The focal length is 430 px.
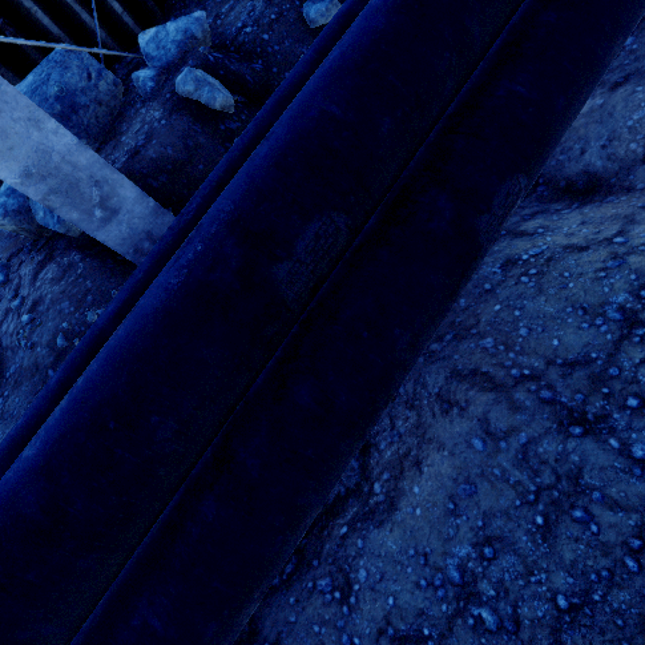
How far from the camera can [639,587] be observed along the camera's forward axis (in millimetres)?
2197

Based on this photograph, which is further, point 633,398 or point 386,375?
point 633,398

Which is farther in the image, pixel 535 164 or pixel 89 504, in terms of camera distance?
pixel 535 164

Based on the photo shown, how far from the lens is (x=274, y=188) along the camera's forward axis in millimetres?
1835

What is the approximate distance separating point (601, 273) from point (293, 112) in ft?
8.28

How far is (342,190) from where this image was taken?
1.89 metres

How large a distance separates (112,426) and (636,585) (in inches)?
101

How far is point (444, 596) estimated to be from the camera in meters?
2.56

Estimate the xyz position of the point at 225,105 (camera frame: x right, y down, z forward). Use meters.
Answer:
(-1.22, -2.72, 5.09)

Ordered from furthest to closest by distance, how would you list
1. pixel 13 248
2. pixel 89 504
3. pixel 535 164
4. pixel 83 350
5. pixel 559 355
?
pixel 13 248
pixel 83 350
pixel 559 355
pixel 535 164
pixel 89 504

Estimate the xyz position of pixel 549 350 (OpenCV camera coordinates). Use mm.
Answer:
(1530, 175, 2925)

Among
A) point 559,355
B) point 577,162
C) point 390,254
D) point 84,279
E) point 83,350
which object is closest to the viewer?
point 390,254

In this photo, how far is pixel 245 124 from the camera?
531 centimetres

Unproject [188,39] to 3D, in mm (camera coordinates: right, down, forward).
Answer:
(-1843, -3886, 5485)

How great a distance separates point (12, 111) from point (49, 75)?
9.54 ft

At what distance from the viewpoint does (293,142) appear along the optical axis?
6.13ft

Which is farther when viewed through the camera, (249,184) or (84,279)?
(84,279)

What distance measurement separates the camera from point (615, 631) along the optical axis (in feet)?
7.19

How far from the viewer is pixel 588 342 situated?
2853mm

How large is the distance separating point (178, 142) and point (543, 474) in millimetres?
5016

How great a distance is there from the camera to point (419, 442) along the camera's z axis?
2964 mm

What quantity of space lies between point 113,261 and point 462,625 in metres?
4.66

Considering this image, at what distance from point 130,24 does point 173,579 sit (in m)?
8.22
